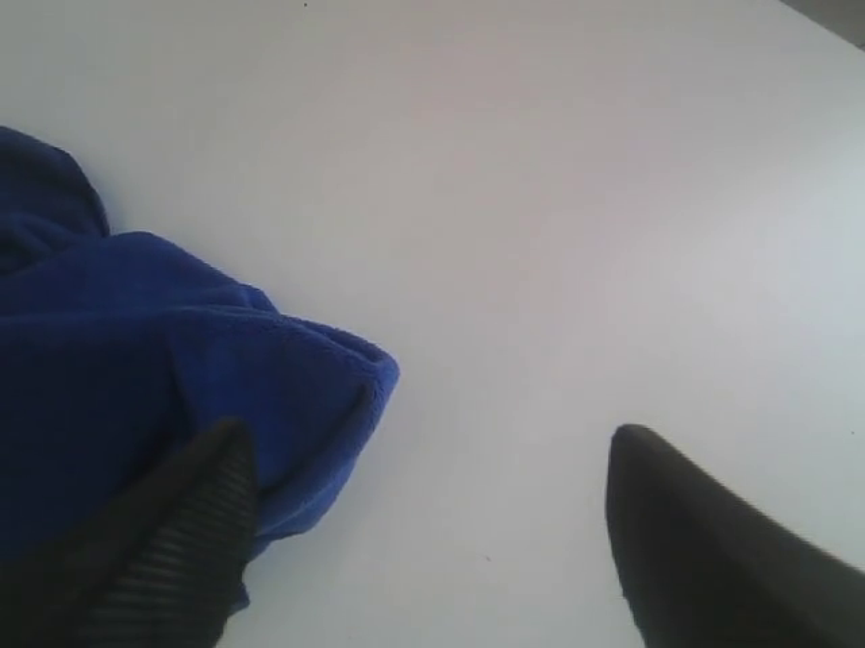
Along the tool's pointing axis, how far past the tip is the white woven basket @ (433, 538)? Can't see any white woven basket
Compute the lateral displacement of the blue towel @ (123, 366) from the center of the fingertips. Left 13.1 cm
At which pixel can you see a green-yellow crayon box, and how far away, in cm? Not found
